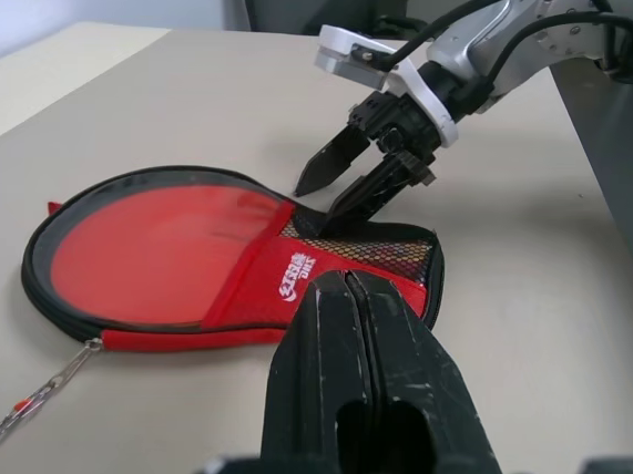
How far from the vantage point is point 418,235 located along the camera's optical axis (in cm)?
31.6

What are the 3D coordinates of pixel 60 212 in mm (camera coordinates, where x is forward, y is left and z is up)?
(331, 197, 19)

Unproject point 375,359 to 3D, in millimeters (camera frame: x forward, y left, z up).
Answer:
(65, -9, -18)

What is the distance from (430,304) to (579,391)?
0.10 m

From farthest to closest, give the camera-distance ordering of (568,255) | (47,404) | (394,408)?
(568,255), (47,404), (394,408)

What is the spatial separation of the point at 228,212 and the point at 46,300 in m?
0.14

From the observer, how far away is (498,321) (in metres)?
0.28

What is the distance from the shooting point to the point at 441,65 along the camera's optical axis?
11.70 inches

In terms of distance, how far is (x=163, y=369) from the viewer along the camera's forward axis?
25.4 cm

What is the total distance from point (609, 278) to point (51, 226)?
1.332ft

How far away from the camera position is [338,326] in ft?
0.23

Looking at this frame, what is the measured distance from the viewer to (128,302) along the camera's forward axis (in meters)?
0.28

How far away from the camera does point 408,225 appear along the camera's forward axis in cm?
32.6

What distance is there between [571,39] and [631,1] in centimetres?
3.2

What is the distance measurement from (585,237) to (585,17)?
161 millimetres

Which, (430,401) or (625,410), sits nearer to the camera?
(430,401)

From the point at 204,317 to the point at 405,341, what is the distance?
217mm

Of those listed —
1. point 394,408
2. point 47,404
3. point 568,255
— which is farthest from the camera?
point 568,255

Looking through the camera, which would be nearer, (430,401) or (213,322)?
(430,401)

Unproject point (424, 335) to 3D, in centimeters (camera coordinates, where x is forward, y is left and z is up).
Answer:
(7.1, -1.7, -1.6)

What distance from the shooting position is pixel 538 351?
267 mm

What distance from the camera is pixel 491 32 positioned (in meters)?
0.28

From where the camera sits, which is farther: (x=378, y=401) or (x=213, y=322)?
(x=213, y=322)
